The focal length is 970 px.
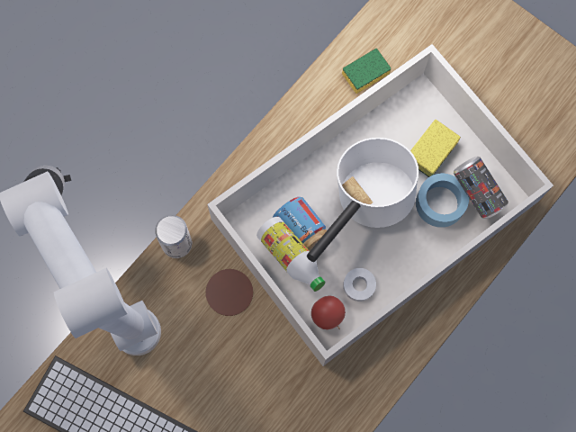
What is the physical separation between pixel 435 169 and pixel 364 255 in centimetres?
24.2

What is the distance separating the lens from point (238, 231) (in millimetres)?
2119

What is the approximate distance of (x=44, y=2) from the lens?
3.02 metres

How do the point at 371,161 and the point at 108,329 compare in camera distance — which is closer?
the point at 108,329

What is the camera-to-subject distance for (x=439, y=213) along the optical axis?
6.837 feet

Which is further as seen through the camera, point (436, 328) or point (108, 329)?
point (436, 328)

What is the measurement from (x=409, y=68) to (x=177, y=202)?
990 millimetres

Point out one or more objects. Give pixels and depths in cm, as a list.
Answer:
- jar (301,221): 203.9 cm

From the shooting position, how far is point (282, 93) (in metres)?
2.95

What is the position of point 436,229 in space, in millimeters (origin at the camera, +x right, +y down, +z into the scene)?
(325, 30, 2124)

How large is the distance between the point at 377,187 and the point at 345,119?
16.5cm

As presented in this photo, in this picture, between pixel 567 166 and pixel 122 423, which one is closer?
pixel 122 423

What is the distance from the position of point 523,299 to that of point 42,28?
1.66 m

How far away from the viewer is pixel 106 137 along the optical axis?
114.50 inches

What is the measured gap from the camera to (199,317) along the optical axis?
81.57 inches

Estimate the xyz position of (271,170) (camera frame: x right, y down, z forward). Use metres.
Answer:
(-0.035, -0.096, 2.067)

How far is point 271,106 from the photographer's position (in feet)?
9.64

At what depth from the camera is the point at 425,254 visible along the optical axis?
6.921 ft
